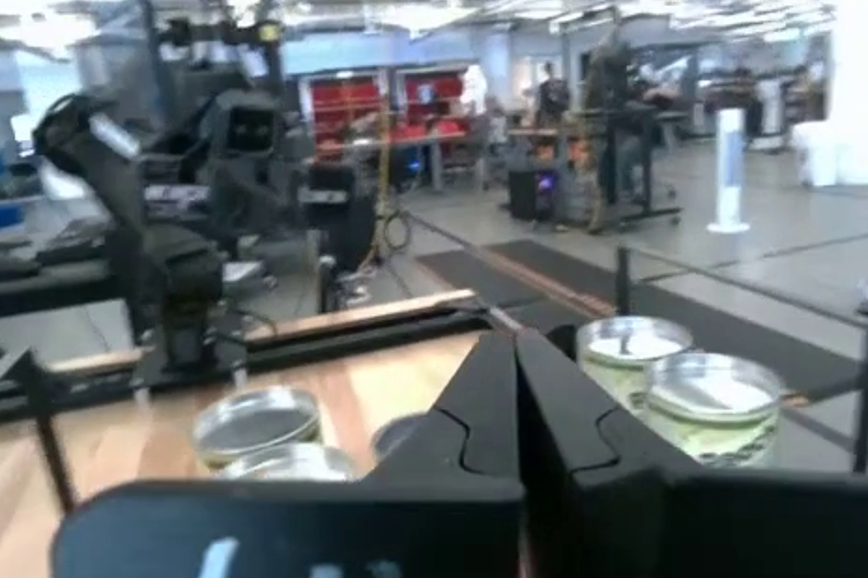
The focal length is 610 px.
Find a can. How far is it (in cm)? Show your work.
Position in the image: (715, 393)
Edges: (645, 399), (777, 419)
Size in the image = sqrt((777 - 645)^2 + (419 - 399)^2) = 134 px
Physical size ≈ 6.3 cm
Depth = focal length * physical size / size in the image = 610 * 6.3 / 134 = 28.7 cm
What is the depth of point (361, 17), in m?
5.07
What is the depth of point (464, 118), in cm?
547.0
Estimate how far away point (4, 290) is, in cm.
101.0
